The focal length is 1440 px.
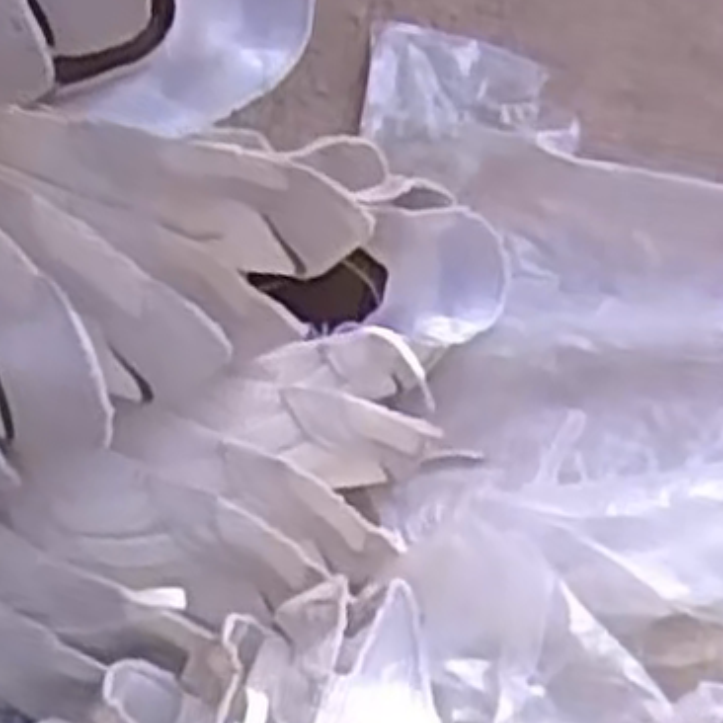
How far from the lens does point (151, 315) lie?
0.547 metres

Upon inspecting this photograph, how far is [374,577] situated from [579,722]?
4.32 inches

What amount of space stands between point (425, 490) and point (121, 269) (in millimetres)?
258

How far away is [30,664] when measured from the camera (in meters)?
0.606

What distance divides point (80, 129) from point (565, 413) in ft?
1.087

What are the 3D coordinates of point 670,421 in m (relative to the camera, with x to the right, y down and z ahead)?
(0.164, 0.032, 0.768)

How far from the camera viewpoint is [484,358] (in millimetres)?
781

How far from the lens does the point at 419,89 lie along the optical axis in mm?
926

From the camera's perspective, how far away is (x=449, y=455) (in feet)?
2.478

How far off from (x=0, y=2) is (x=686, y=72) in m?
0.645

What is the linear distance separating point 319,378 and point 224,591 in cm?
10.3

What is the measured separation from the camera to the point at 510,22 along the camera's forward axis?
1005mm

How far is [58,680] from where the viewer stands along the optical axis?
61.1 cm

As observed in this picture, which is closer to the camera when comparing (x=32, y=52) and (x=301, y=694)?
(x=32, y=52)

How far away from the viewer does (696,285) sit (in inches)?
32.38

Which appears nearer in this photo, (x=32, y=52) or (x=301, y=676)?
(x=32, y=52)

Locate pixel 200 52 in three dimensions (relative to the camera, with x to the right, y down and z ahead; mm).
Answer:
(-80, -152, 706)

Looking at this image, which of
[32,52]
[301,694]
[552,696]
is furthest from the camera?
[552,696]

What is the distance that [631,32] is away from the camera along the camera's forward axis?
0.990m

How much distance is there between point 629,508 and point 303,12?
0.287 m

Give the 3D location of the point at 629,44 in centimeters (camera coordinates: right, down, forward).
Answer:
(18.7, -22.1, 98.4)

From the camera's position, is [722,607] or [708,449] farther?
[708,449]

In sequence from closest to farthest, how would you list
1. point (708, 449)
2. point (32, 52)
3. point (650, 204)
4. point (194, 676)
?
point (32, 52) → point (194, 676) → point (708, 449) → point (650, 204)
